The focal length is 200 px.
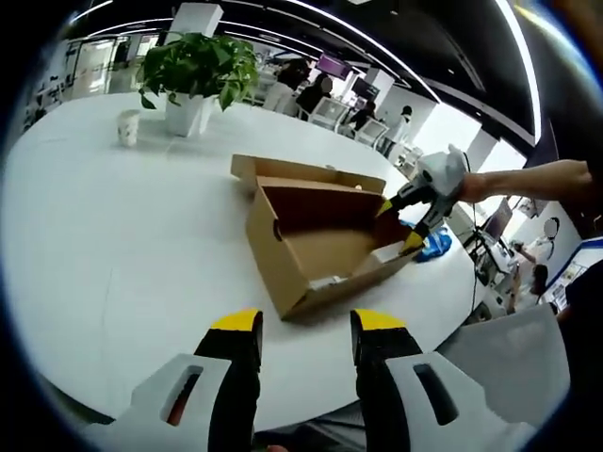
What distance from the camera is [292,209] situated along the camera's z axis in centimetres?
31.7

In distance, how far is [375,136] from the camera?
2.958 meters

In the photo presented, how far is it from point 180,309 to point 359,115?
11.708ft

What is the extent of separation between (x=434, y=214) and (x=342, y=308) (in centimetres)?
22.1

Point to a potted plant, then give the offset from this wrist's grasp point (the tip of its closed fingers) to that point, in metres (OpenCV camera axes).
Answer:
(198, 71), offset (-0.244, -0.393, 0.168)

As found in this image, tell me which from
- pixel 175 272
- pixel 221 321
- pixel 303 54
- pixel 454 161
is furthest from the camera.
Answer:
pixel 303 54

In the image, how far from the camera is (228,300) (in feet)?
0.711

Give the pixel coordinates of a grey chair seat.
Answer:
[513, 353]

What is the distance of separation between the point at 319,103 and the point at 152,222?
270.2 cm

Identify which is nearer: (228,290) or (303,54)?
(228,290)

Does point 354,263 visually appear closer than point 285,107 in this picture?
Yes

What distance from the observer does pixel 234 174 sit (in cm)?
36.5

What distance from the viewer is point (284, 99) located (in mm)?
2503

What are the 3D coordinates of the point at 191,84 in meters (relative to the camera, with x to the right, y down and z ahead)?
(-0.269, -0.322, 0.313)

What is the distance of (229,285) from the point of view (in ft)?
0.759

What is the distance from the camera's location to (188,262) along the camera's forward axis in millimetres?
226

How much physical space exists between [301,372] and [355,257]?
0.237m

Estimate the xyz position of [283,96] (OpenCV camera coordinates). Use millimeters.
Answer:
(-372, -1864, 2455)

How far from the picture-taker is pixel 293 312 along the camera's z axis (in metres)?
0.224

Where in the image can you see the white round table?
(122,245)

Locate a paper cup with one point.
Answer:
(128, 127)

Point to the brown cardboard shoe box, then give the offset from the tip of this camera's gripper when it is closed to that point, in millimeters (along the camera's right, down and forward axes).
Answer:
(311, 247), offset (7, -12, 218)
